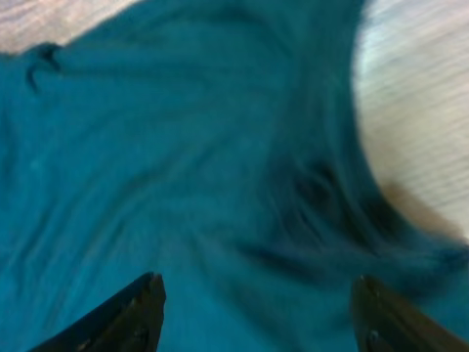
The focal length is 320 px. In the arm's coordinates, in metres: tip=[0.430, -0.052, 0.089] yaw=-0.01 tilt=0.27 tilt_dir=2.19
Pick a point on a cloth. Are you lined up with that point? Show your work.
Cloth: at (153, 151)
Spot straight below the gripper: (282, 201)
Offset right in the picture ≈ -0.080 m
Offset up in the picture ≈ 0.026 m
Picture right, in the arm's axes = (cos(yaw), sin(yaw)) = (cos(-0.01), sin(-0.01)) = (1.000, -0.010)
Picture up, in the arm's axes = (-sin(yaw), cos(yaw)) = (0.010, 1.000)
Move = offset right · picture right + offset up · picture up = -0.080 · (1.000, -0.010) + 0.026 · (0.010, 1.000) = (-0.080, 0.027) m
Target = tip + move = (0.430, -0.052) + (-0.080, 0.027) = (0.350, -0.025) m
Distance to move = √((-0.080)² + 0.027²) = 0.084 m
Lined up (within 0.02 m)? 0.084 ≥ 0.02, so no
